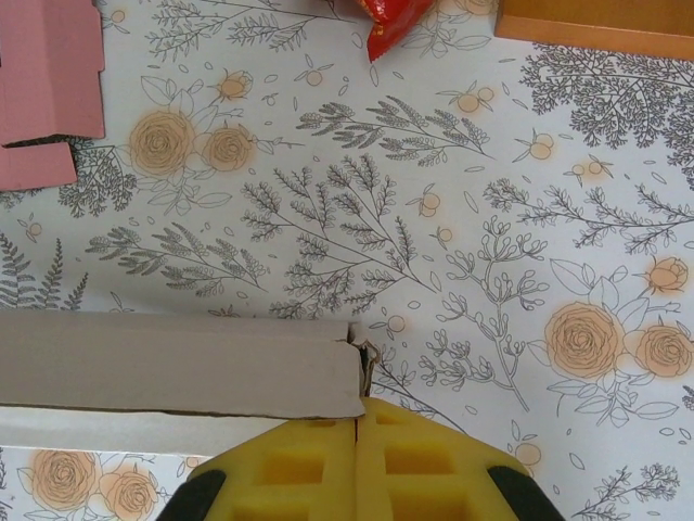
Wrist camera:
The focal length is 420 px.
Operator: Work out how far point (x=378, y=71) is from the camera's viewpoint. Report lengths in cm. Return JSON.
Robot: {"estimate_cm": 24.4}
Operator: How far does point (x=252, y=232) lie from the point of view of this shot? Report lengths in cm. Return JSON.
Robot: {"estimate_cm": 24.0}
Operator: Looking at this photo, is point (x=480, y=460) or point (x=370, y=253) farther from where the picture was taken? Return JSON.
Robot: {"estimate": "point (x=370, y=253)"}
